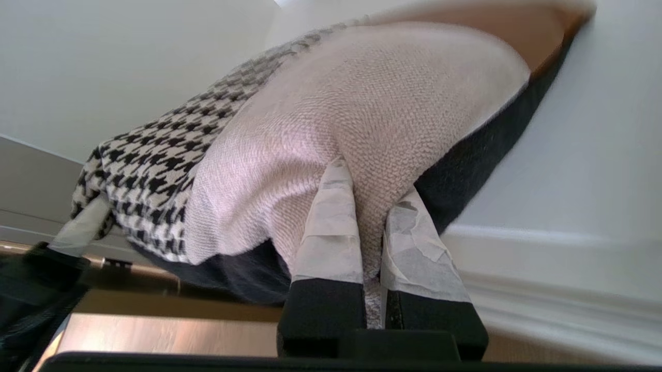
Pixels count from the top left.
depth at the spot at (66, 105): 442mm
farther of the spot at (521, 160) and the spot at (210, 338): the spot at (210, 338)
camera depth of the spot at (24, 200): 426mm
the spot at (652, 131) camera distance: 257mm
camera-to-spot at (615, 86) distance: 279mm
measured depth of the spot at (48, 80): 427mm
